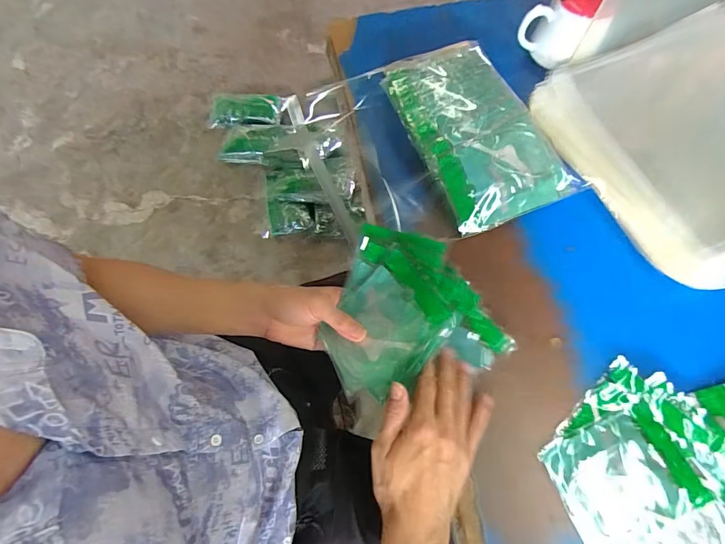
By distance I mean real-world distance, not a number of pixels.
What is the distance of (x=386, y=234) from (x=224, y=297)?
0.20 metres

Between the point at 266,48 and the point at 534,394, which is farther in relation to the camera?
the point at 266,48

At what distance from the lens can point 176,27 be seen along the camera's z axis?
65.67 inches

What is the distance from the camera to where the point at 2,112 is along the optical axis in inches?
61.51

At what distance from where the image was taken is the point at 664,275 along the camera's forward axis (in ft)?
1.47

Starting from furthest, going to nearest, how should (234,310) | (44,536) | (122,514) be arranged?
(234,310)
(122,514)
(44,536)

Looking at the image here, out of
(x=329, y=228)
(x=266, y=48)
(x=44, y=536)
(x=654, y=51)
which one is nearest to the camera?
(x=44, y=536)

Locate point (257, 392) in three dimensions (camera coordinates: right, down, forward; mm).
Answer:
(-132, 153, 481)

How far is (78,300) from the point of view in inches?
11.42

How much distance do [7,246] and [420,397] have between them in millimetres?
344

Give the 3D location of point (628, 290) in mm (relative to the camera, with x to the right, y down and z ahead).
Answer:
(319, 23, 457)

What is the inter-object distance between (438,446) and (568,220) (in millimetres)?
319

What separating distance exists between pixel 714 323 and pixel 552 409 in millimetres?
215

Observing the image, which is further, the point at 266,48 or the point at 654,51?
the point at 266,48

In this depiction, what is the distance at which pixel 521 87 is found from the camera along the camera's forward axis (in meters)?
0.61

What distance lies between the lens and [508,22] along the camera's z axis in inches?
23.03

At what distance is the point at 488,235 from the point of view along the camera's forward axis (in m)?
0.47

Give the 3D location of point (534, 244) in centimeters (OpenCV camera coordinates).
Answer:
(21.5, -3.4, 47.5)

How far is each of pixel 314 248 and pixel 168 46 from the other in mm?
1136

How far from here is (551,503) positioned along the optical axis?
373 mm

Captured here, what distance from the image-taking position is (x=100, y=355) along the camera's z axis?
0.942 ft

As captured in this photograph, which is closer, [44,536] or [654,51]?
[44,536]

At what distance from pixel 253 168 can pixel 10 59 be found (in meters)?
1.29
